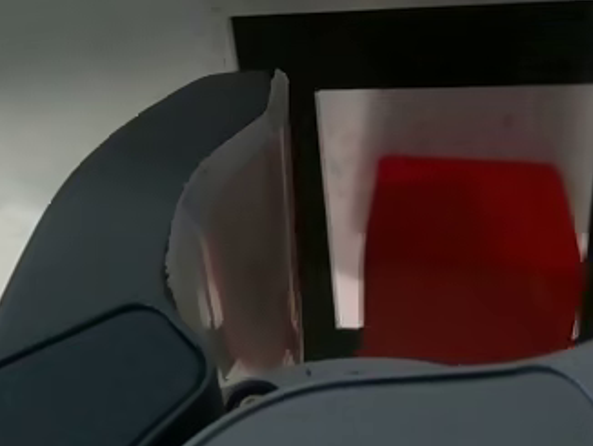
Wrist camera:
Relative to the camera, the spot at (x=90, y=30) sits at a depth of 6.4 in.
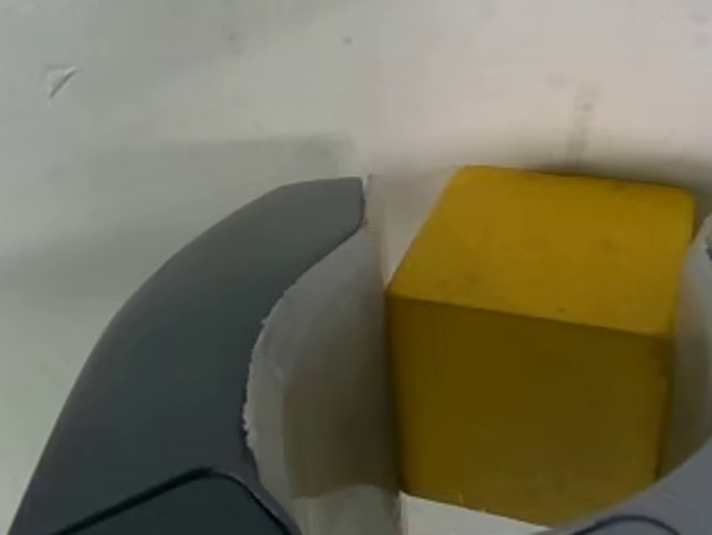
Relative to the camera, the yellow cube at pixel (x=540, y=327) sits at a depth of 4.2 in.
